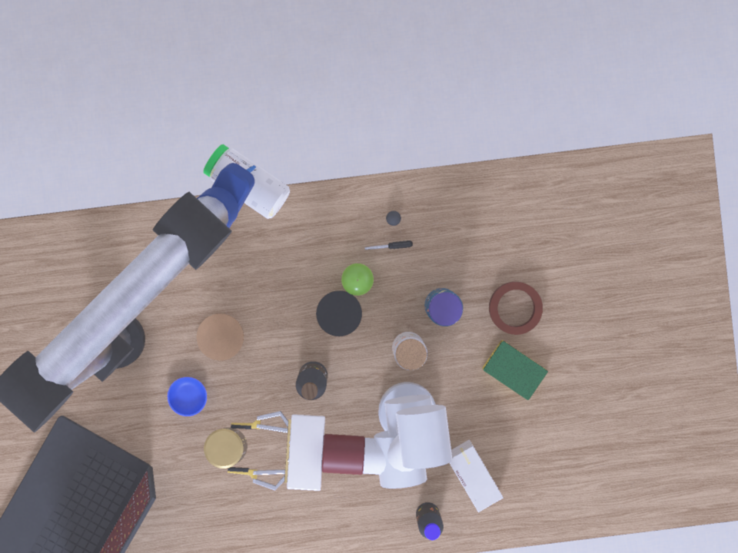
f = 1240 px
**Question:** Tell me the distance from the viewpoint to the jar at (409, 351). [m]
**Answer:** 2.4 meters or so.

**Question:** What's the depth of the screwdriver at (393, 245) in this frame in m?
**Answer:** Approximately 2.5 meters.

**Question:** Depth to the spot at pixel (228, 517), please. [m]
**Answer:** The depth is 2.5 meters.

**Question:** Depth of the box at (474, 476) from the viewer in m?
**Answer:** Depth: 2.5 meters.

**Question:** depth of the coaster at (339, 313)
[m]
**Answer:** It's 2.5 meters away.

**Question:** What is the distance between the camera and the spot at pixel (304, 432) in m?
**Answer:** I'd estimate 2.4 meters.

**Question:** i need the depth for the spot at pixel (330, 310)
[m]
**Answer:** Close to 2.5 meters.

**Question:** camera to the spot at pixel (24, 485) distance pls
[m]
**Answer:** Depth: 2.5 meters.

